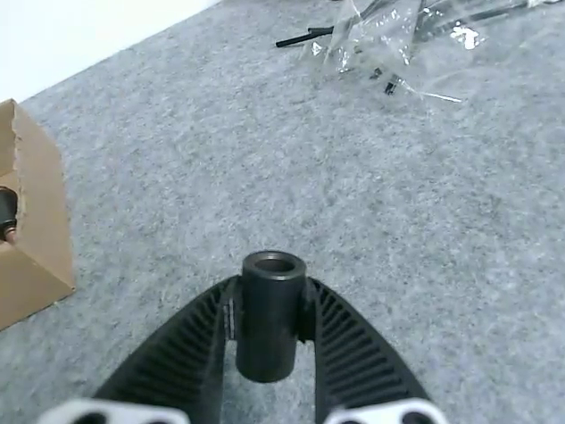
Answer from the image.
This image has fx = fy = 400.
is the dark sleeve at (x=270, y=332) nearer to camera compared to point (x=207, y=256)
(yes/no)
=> Yes
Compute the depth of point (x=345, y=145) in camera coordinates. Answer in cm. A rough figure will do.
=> Point (x=345, y=145) sits about 26 cm away.
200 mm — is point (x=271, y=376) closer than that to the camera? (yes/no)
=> Yes
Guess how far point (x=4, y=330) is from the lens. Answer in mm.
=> Maybe 232 mm.
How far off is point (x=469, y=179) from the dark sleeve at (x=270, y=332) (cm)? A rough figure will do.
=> Just about 16 cm.
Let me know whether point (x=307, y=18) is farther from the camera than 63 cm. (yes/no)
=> No
